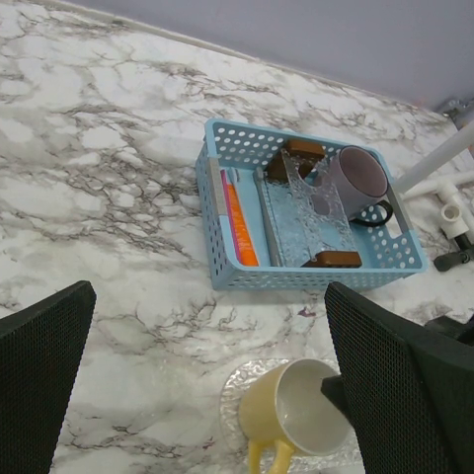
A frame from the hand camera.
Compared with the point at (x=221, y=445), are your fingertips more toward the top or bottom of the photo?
The fingertips are nearer the top of the photo than the point at (x=221, y=445).

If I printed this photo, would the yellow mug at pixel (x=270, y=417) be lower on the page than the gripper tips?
Yes.

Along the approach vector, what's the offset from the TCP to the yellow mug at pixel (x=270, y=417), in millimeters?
13 millimeters along the approach axis.

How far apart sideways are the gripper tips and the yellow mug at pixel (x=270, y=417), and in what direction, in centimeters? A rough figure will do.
4 centimeters to the right or so.

